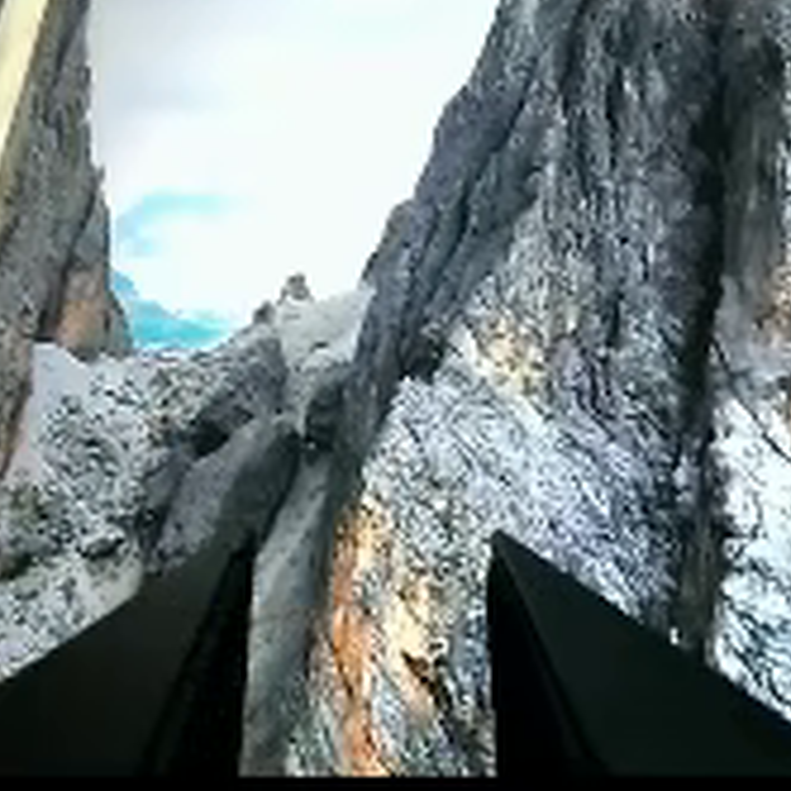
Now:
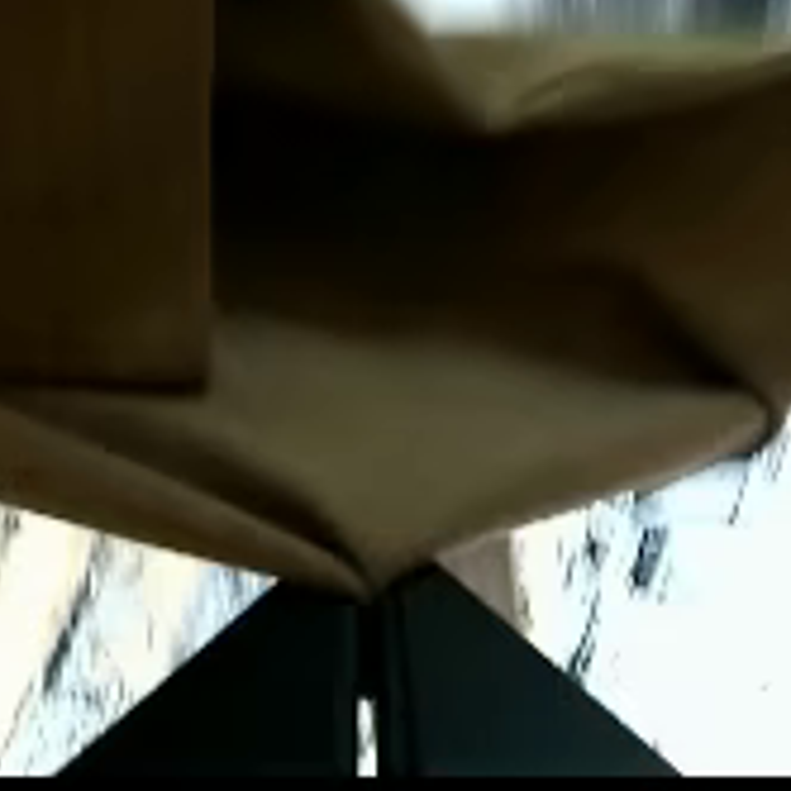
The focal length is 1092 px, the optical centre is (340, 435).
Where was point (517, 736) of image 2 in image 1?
on the gripper
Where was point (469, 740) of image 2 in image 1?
on the gripper
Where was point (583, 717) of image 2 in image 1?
on the gripper
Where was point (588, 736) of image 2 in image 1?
on the gripper
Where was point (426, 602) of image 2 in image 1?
on the gripper
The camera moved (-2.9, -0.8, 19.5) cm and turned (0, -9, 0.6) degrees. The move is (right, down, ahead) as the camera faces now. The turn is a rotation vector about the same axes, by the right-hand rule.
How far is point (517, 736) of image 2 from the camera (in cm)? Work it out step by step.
Match in image 1: it moves with the camera, so can't triangulate
Estimated depth ≈ 10.4 cm
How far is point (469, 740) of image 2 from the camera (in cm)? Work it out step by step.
Match in image 1: it moves with the camera, so can't triangulate
Estimated depth ≈ 10.3 cm
